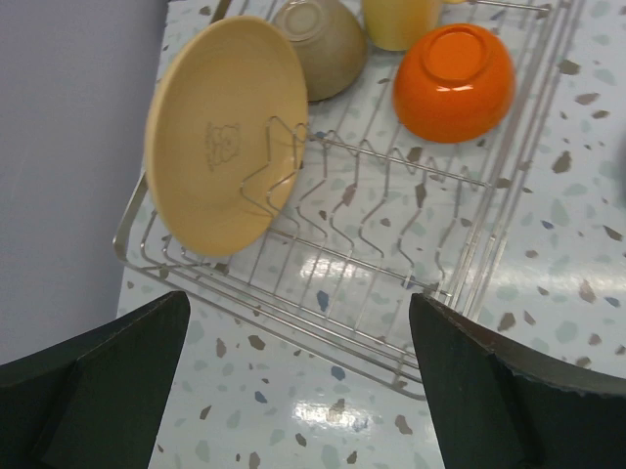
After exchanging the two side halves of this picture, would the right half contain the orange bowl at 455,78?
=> No.
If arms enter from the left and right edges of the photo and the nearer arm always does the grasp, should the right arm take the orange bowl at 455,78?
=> Yes.
